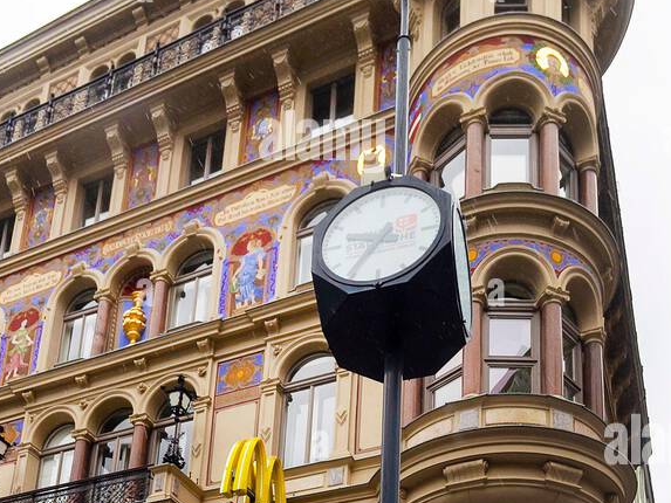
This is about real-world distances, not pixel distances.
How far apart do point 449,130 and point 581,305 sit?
3.95 meters

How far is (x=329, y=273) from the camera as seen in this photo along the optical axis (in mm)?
8014

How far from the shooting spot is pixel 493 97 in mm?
20998

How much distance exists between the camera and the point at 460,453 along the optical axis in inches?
676

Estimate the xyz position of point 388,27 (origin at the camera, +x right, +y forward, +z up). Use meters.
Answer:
(1.03, 24.23, 4.39)

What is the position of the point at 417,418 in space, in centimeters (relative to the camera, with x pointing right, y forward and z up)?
(119, 1825, -242)

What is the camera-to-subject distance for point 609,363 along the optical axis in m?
27.3

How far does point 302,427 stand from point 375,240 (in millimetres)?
12906

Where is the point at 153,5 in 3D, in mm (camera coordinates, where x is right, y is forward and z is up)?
(-4327, 29474, 5878)

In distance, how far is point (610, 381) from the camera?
27.7 m

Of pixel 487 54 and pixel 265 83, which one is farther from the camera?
pixel 265 83

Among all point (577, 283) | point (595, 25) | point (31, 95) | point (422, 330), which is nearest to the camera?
point (422, 330)

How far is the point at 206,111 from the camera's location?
2669 cm

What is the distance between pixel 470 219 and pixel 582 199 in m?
2.62

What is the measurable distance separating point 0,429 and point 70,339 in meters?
2.51

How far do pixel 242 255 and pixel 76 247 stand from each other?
4875 mm

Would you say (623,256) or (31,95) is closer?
(623,256)

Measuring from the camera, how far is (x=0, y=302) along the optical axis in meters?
27.1

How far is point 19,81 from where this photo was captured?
103ft

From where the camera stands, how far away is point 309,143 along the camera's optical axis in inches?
941

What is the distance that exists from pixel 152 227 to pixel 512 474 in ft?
36.1

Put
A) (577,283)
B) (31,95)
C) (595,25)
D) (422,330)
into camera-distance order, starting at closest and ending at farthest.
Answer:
(422,330) → (577,283) → (595,25) → (31,95)

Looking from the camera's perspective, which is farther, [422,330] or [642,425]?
[642,425]
